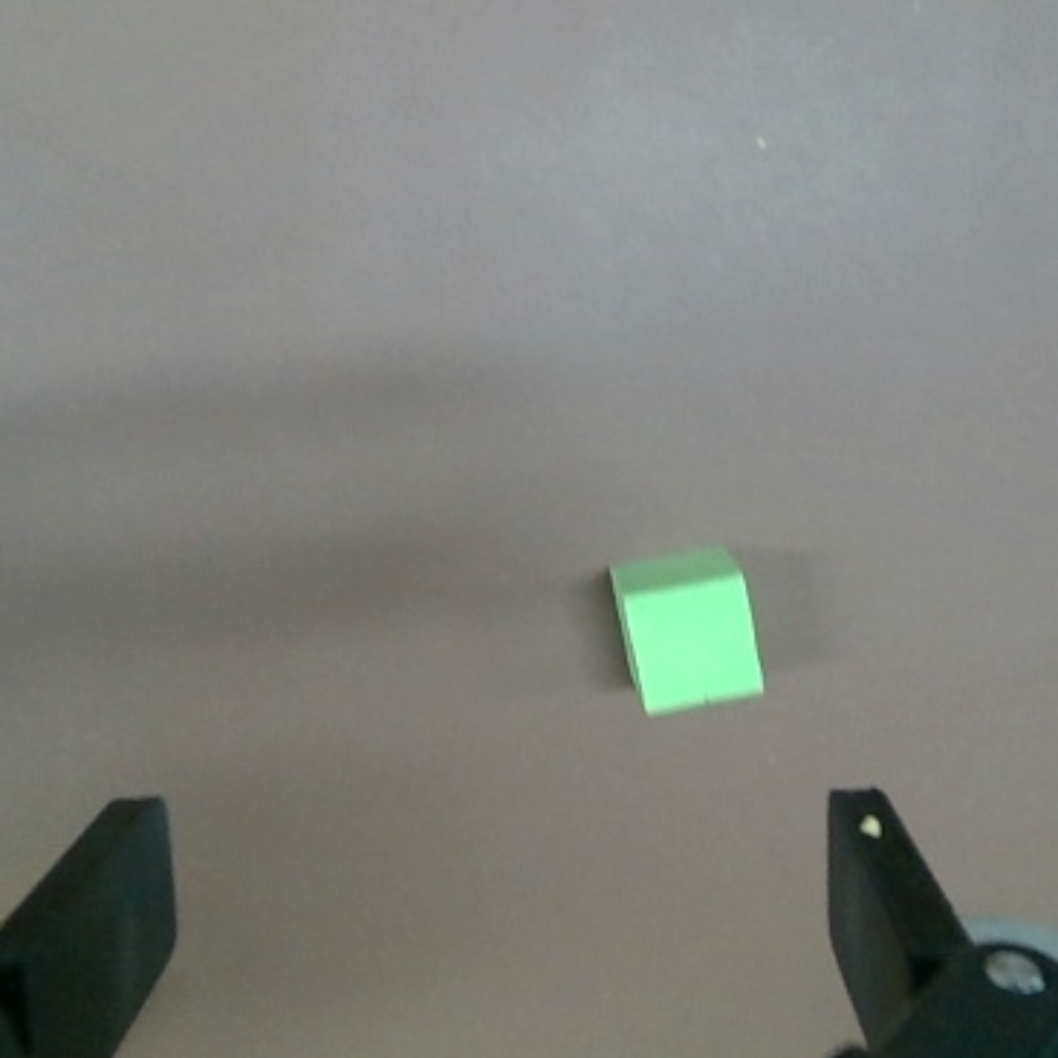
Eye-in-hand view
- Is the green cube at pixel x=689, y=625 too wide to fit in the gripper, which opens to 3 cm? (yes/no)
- yes
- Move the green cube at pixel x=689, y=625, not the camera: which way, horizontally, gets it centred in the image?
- left
